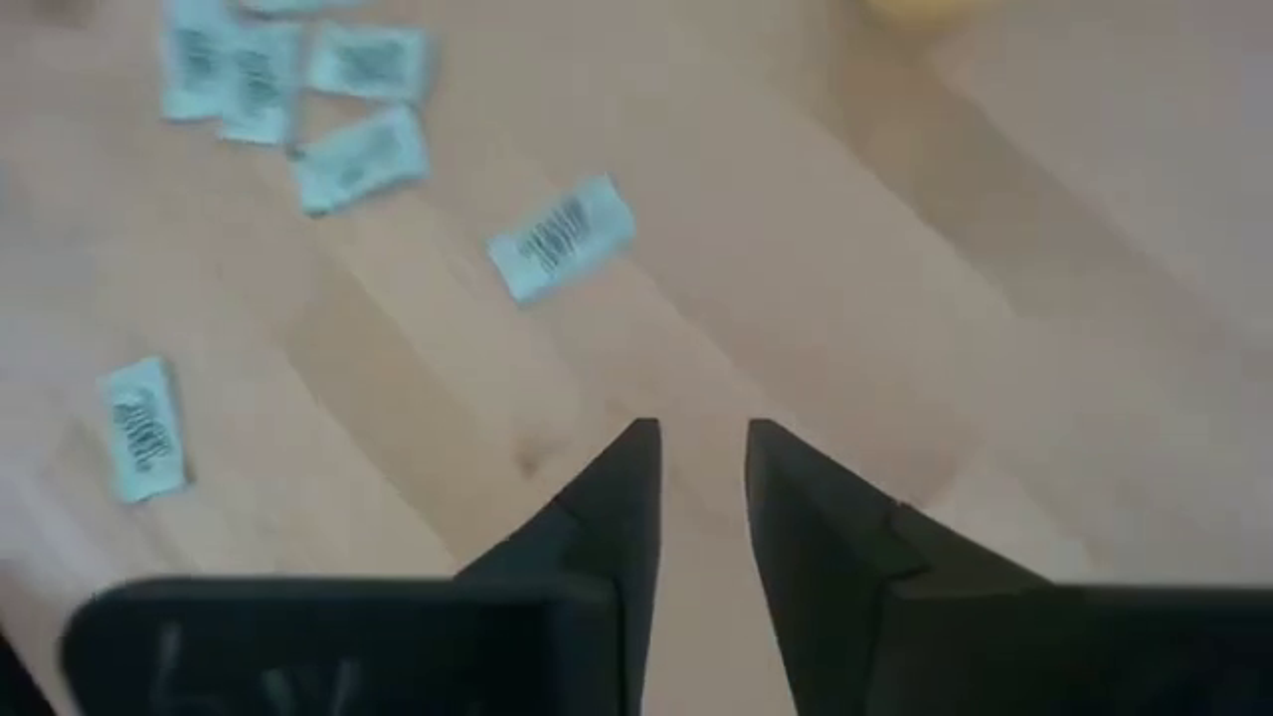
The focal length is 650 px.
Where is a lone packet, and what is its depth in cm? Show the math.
Pixel: (565, 235)
Edge pixels: (504, 278), (625, 201)
Apparent size = sqrt((625 - 504)^2 + (278 - 201)^2) = 143 px
True size ≈ 6.1 cm
Distance from the camera = focal length * true size / apparent size = 650 * 6.1 / 143 = 27.7 cm
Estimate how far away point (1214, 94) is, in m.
0.245
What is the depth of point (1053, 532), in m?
0.237
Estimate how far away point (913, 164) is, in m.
0.258
